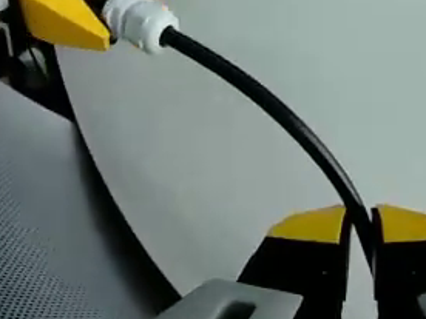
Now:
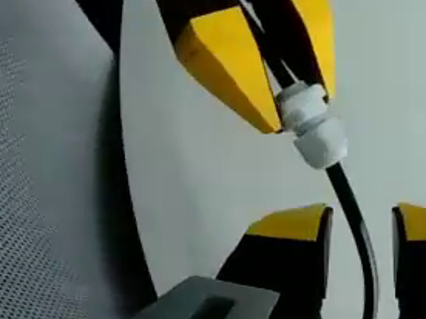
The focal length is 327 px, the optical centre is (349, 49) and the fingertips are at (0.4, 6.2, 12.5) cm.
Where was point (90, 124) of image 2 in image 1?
[77, 187]
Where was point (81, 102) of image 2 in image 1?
[61, 174]
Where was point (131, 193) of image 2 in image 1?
[131, 226]
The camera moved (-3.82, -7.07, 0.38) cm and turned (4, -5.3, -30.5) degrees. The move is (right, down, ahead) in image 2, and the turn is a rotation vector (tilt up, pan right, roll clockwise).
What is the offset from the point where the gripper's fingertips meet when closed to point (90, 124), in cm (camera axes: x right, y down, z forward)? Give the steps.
Match in image 1: (77, 187)
Lens distortion: too large to triangulate
Depth ≈ 22.1 cm
Right of the camera ≈ -23.5 cm
Down from the camera ≈ 6.8 cm
Offset = (right, down, depth) - fingertips = (-23.5, 6.8, 22.1) - (0.4, 6.2, 12.5) = (-23.9, 0.6, 9.6) cm
Is that point where the fingertips would close? no
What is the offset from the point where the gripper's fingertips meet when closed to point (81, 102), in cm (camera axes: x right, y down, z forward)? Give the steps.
Match in image 1: (61, 174)
Lens distortion: too large to triangulate
Depth ≈ 21.8 cm
Right of the camera ≈ -24.2 cm
Down from the camera ≈ 4.8 cm
Offset = (right, down, depth) - fingertips = (-24.2, 4.8, 21.8) - (0.4, 6.2, 12.5) = (-24.6, -1.4, 9.3) cm
Is that point where the fingertips would close? no
